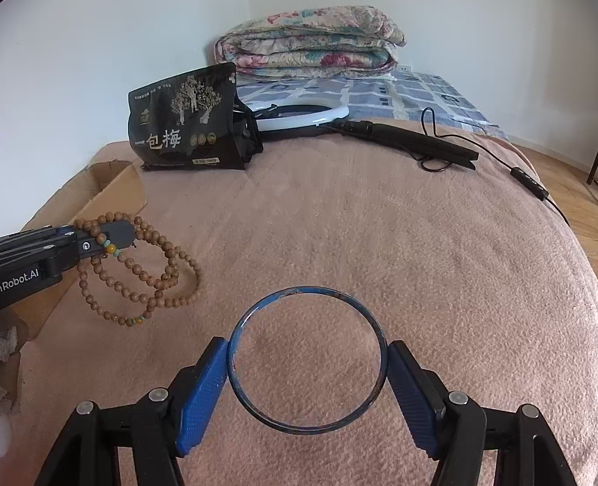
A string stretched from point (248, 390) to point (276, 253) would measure 12 cm.
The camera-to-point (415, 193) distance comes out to 28 cm.
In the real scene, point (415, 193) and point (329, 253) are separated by 14 cm, point to point.
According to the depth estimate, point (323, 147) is 39 cm from the camera.
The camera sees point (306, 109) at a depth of 55 cm.
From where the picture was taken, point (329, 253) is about 23 cm away.
